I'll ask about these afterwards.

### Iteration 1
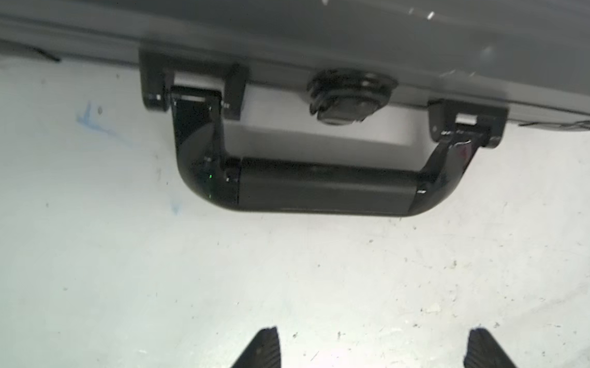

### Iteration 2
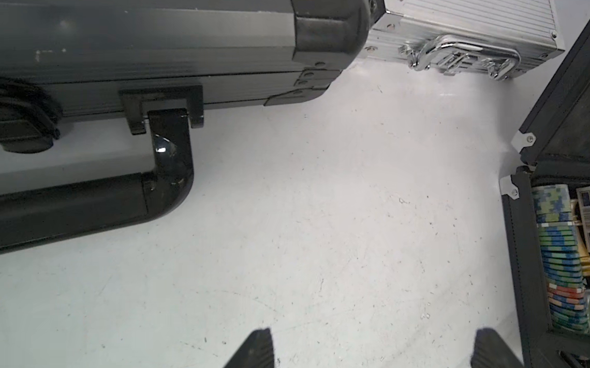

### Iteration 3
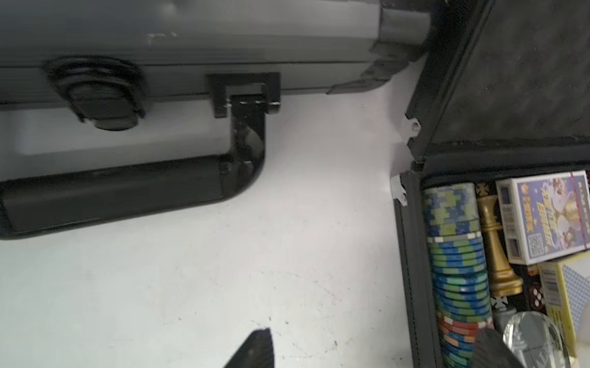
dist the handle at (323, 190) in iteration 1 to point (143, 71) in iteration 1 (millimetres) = 83

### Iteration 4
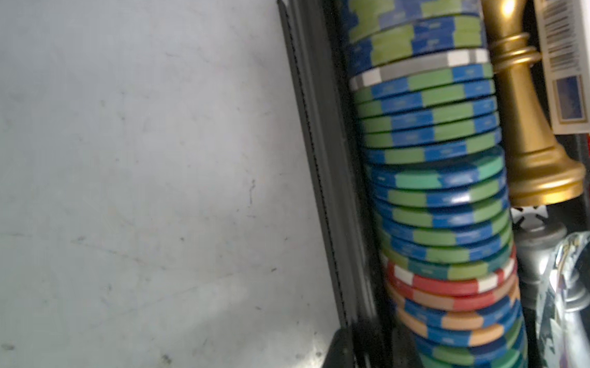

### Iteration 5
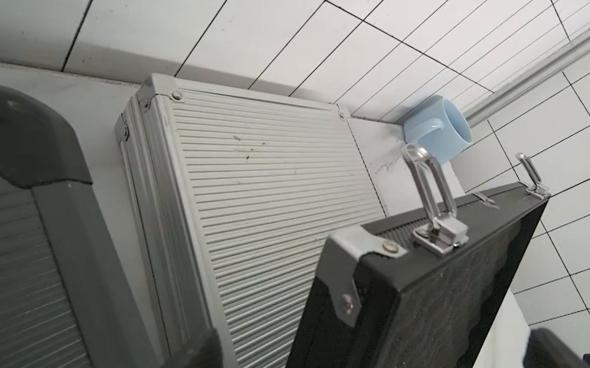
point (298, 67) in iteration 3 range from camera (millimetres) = 181
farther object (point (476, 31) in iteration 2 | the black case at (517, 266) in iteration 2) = black case at (517, 266) in iteration 2
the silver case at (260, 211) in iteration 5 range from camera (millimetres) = 251
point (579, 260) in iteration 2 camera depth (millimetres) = 258
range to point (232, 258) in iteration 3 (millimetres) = 219
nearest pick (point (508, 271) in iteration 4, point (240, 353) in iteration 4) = point (508, 271) in iteration 4
